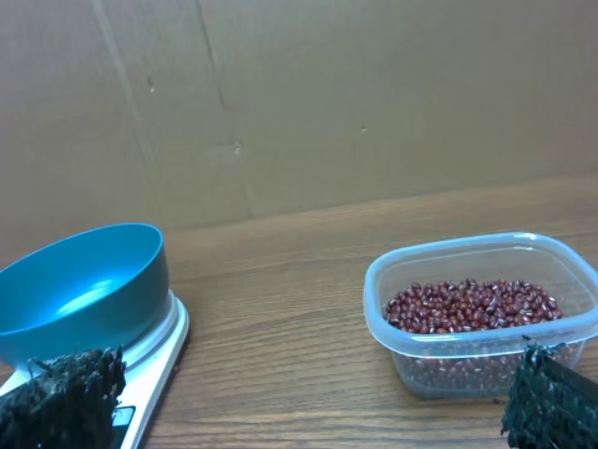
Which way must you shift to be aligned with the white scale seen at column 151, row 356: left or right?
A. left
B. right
A
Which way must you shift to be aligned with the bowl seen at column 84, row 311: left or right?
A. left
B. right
A
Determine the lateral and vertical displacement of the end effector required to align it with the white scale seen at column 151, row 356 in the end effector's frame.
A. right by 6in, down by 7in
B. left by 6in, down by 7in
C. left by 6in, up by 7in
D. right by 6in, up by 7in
B
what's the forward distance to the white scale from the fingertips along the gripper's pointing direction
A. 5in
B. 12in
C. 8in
C
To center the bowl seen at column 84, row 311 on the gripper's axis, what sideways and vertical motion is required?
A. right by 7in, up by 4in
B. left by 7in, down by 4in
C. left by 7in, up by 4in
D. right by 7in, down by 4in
B
